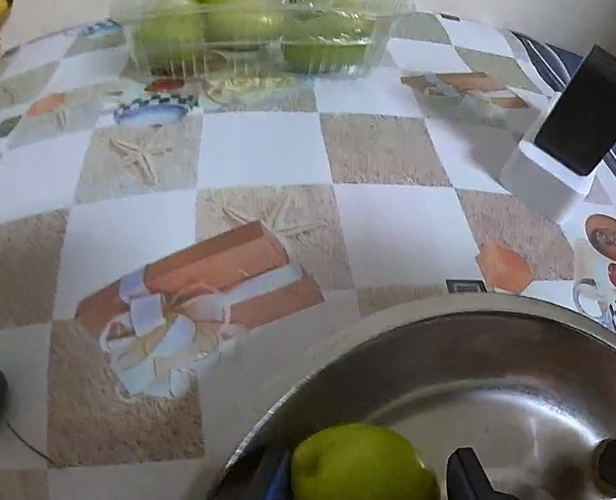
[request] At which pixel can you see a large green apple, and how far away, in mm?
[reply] x=366, y=488, 92 mm
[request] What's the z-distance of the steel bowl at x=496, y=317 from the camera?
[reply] 142 mm
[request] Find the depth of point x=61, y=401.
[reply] 140 mm
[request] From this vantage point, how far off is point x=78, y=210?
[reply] 192 mm
